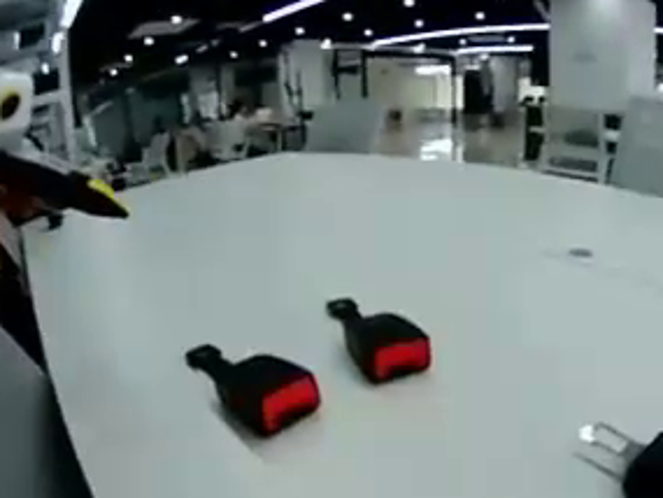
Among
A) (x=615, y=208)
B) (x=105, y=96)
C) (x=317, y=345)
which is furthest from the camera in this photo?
(x=105, y=96)

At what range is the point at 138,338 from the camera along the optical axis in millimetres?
474

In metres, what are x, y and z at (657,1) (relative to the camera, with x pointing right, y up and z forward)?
(3.445, 3.086, 4.176)

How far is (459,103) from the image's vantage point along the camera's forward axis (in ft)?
20.25

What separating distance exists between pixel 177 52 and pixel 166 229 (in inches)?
242.71

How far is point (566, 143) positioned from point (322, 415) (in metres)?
3.05

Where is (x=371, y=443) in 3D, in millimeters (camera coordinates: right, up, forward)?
(24, -121, 290)

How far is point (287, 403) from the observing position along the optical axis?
0.31 m

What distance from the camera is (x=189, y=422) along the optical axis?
330 millimetres

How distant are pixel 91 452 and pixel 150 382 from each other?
0.304ft

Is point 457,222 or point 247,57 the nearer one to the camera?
point 457,222

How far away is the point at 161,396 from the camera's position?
36.6 cm

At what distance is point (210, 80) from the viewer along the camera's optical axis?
251.15 inches

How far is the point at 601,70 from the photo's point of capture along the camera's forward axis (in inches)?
161.53

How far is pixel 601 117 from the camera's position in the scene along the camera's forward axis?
2.69 metres

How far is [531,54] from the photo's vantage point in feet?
18.52

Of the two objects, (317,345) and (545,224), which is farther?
(545,224)

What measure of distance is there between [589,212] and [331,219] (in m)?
0.48

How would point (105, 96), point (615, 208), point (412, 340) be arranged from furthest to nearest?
point (105, 96)
point (615, 208)
point (412, 340)

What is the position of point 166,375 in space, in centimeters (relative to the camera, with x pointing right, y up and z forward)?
(-14.5, -10.3, 39.8)

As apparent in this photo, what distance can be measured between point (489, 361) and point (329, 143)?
1.65 m

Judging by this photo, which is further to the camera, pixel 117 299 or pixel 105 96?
pixel 105 96

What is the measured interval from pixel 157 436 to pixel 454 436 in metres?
0.21
